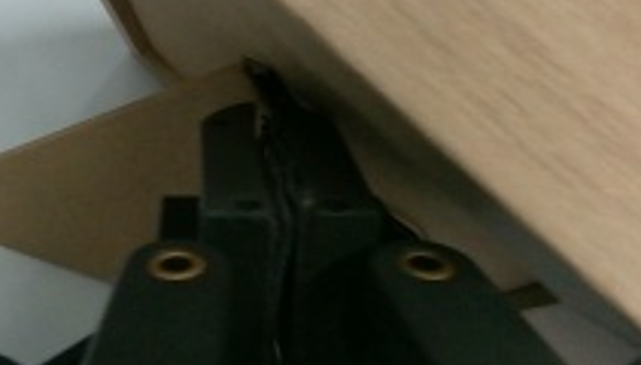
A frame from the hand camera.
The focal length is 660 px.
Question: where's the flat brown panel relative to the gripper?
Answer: behind it, sticking out to the left

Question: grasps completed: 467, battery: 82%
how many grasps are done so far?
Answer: 467 grasps

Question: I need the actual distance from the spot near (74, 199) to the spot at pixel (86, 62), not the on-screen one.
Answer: Around 0.064 m.

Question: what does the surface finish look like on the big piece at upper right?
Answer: It's light tan with a fine wood-grain pattern.

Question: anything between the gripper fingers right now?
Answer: a thin dark object, can't tell what

